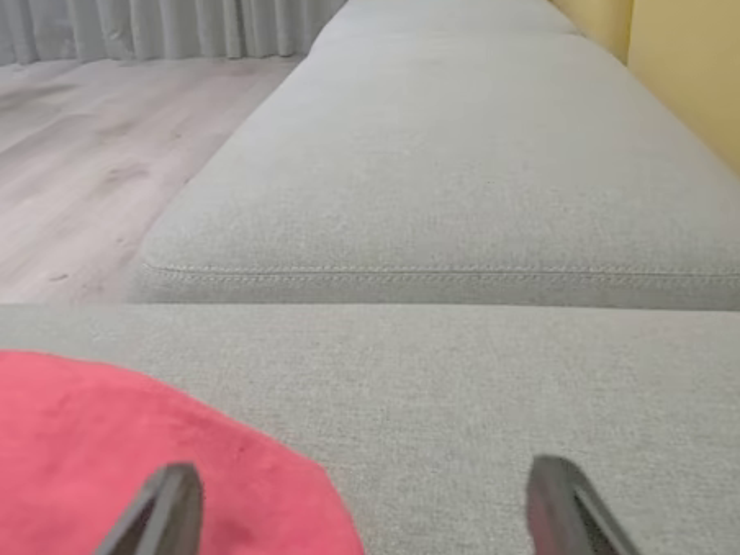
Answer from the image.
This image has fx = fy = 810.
Could you check if point column 609, row 473 is closer to the camera than 0.5 metres?
A: No
B: Yes
B
In this photo, does point column 478, row 234 lie less than 1 metre from the point the shot was taken from?
A: No
B: Yes
B
Need depth of point column 117, row 103 from the camera.
A: 1.584 metres
B: 0.463 metres
C: 2.929 metres
D: 0.857 metres
C
